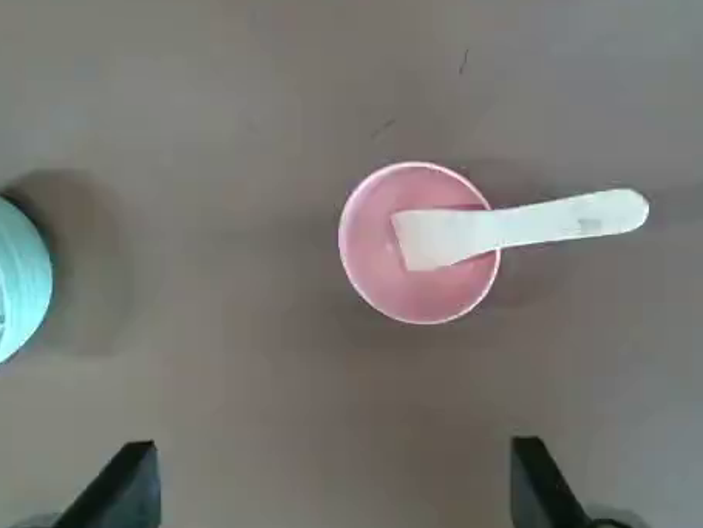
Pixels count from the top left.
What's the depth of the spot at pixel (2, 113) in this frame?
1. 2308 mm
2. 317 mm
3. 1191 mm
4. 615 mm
4.
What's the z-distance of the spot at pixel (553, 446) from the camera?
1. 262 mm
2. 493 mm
2.
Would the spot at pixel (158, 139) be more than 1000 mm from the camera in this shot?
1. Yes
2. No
2.
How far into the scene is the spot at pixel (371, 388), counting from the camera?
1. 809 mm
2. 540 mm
2.
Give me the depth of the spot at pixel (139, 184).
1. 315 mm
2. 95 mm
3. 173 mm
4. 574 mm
4.
